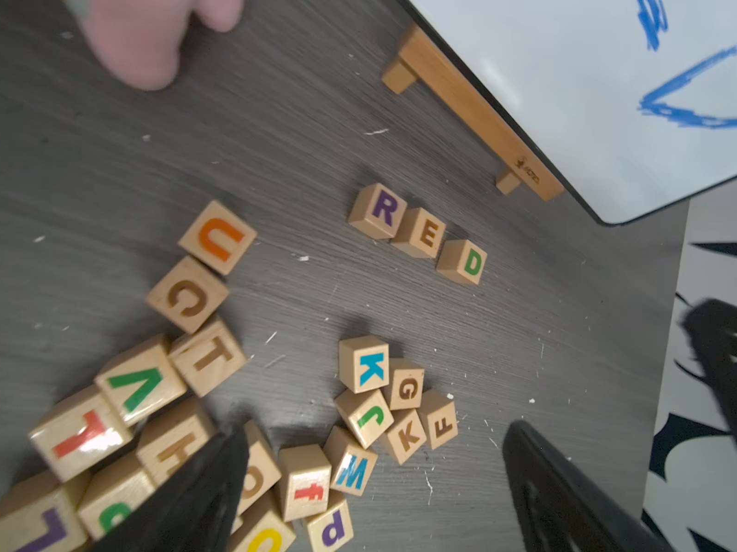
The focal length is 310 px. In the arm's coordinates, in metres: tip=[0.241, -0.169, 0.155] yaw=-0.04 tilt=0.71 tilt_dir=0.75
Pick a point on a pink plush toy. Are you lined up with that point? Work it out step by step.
Pink plush toy: at (133, 31)
Spot straight below the gripper: (265, 346)
Gap right in the picture ≈ -0.069 m
Gap up in the picture ≈ 0.152 m
Picture right, in the arm's axes = (cos(yaw), sin(yaw)) = (cos(-0.04), sin(-0.04)) = (0.999, -0.040)
Picture up, in the arm's axes = (-sin(yaw), cos(yaw)) = (0.040, 0.999)
Move = gap right · picture right + gap up · picture up = -0.069 · (0.999, -0.040) + 0.152 · (0.040, 0.999) = (-0.063, 0.155) m
New position = tip + move = (0.241, -0.169) + (-0.063, 0.155) = (0.178, -0.014) m
Length of the move = √((-0.063)² + 0.155²) = 0.167 m
Lined up (within 0.02 m)? 0.167 ≥ 0.02, so no
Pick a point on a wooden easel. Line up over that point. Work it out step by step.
Wooden easel: at (422, 62)
Spot straight below the gripper: (265, 346)
Gap right in the picture ≈ 0.095 m
Gap up in the picture ≈ 0.186 m
Picture right, in the arm's axes = (cos(yaw), sin(yaw)) = (cos(-0.04), sin(-0.04)) = (0.999, -0.040)
Picture up, in the arm's axes = (-sin(yaw), cos(yaw)) = (0.040, 0.999)
Move = gap right · picture right + gap up · picture up = 0.095 · (0.999, -0.040) + 0.186 · (0.040, 0.999) = (0.102, 0.182) m
New position = tip + move = (0.241, -0.169) + (0.102, 0.182) = (0.343, 0.013) m
Length of the move = √(0.102² + 0.182²) = 0.209 m
Already lined up (within 0.02 m)? 0.209 ≥ 0.02, so no
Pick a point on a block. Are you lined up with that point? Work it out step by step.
Block: at (81, 432)
Spot straight below the gripper: (265, 346)
Gap right in the picture ≈ -0.090 m
Gap up in the picture ≈ -0.022 m
Picture right, in the arm's axes = (cos(yaw), sin(yaw)) = (cos(-0.04), sin(-0.04)) = (0.999, -0.040)
Picture up, in the arm's axes = (-sin(yaw), cos(yaw)) = (0.040, 0.999)
Move = gap right · picture right + gap up · picture up = -0.090 · (0.999, -0.040) + (-0.022) · (0.040, 0.999) = (-0.091, -0.018) m
New position = tip + move = (0.241, -0.169) + (-0.091, -0.018) = (0.150, -0.187) m
Length of the move = √((-0.091)² + (-0.018)²) = 0.093 m
Lined up (within 0.02 m)? 0.093 ≥ 0.02, so no
